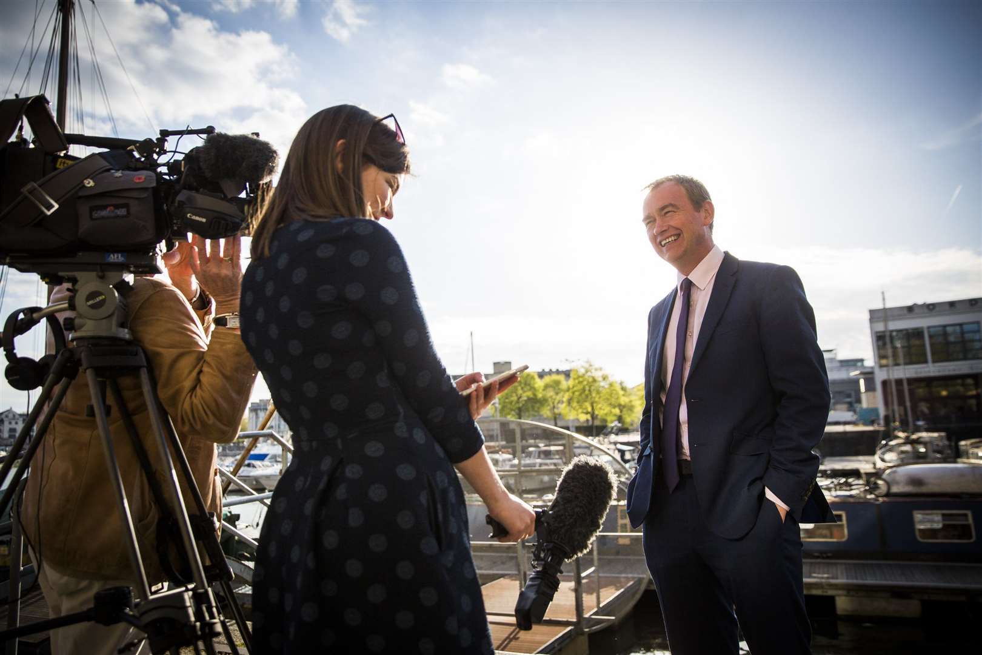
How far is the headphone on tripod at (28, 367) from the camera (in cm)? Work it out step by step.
Edge pixels: (29, 306), (29, 391)
Physical size ≈ 25.3 cm
Apparent size = 391 - 306 = 85 px
Focal length ≈ 620 px
Distance from the camera = focal length × physical size / apparent size = 620 × 25.3 / 85 = 184.5 cm
